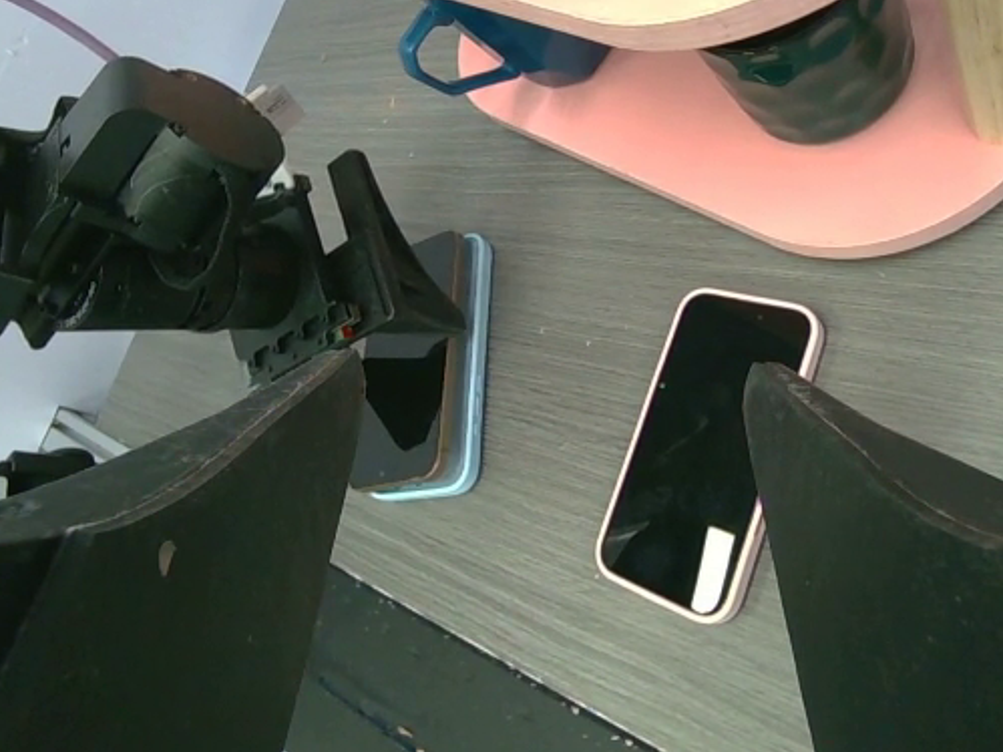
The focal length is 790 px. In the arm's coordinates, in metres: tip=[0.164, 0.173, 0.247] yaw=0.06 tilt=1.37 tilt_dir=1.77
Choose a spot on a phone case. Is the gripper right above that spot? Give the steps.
Phone case: pixel (742, 586)
Spot straight below the gripper: (877, 539)
Offset right in the image ≈ -0.058 m
Offset up in the image ≈ -0.016 m
Image right, in the arm's axes = (cos(yaw), sin(yaw)) = (cos(0.06), sin(0.06)) = (0.998, 0.060)
Image up, in the arm's axes = (-sin(yaw), cos(yaw)) = (-0.060, 0.998)
Move = offset right × image right + offset up × image up = -0.058 × (0.998, 0.060) + (-0.016) × (-0.060, 0.998) = (-0.057, -0.019) m
New position = tip + move = (0.164, 0.173) + (-0.057, -0.019) = (0.107, 0.154) m
Length of the move = √((-0.057)² + (-0.019)²) = 0.060 m
Lined up (within 0.02 m)? 0.060 ≥ 0.02, so no
